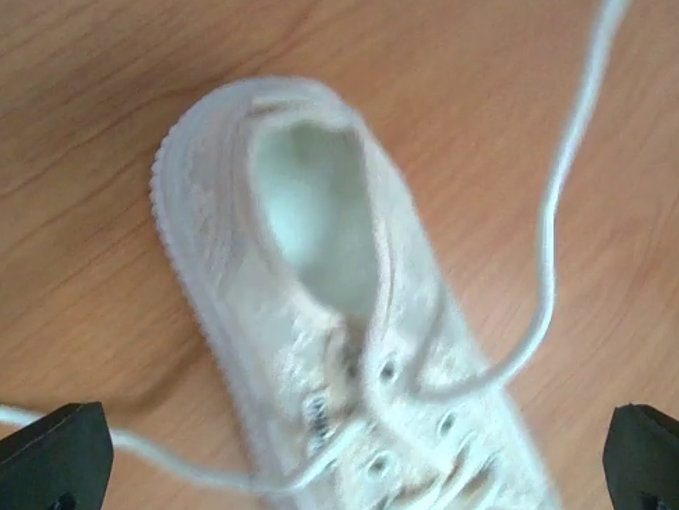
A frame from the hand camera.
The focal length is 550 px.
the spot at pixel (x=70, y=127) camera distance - 19.6 cm
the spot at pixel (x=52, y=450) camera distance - 8.5 cm
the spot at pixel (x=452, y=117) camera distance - 24.8 cm
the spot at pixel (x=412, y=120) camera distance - 24.1 cm
